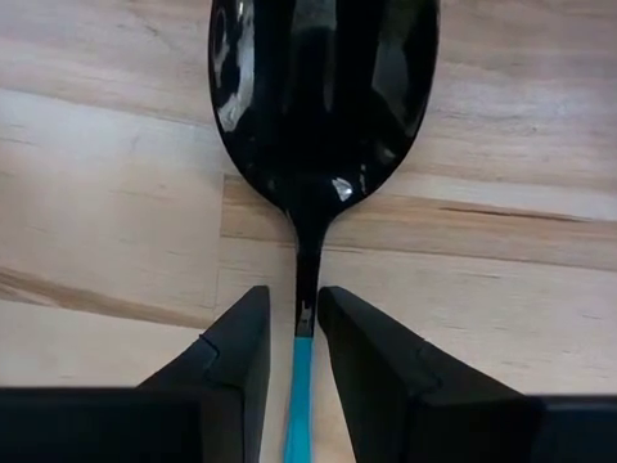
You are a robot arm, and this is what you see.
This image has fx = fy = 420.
What horizontal-and-vertical displacement aligns the gripper with the blue handle @ x=300, y=399 in inches?
Answer: Left 0.0 inches / down 1.1 inches.
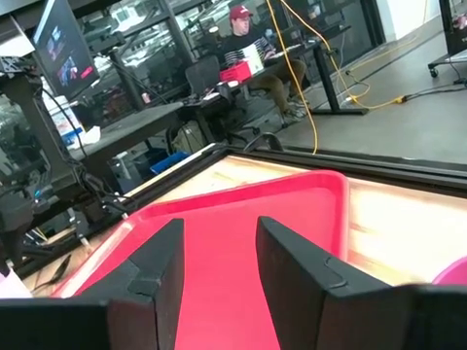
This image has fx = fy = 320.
What horizontal-and-vertical displacement aligns the gripper with the tray @ x=230, y=239 in inches?
Answer: Right 2.0 inches / down 7.9 inches.
